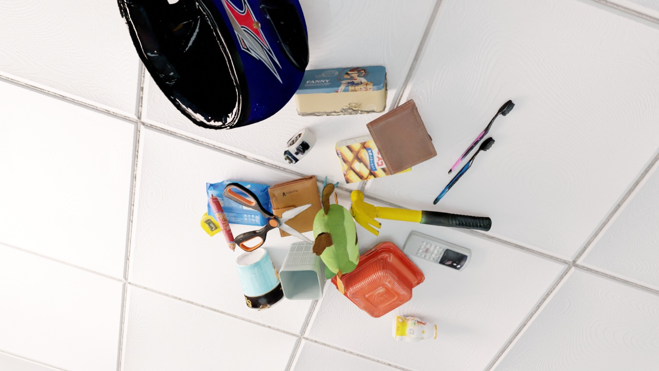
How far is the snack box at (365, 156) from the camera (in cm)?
96.1
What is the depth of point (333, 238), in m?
0.930
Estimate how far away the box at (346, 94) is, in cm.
86.9
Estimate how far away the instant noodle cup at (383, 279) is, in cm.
110.2
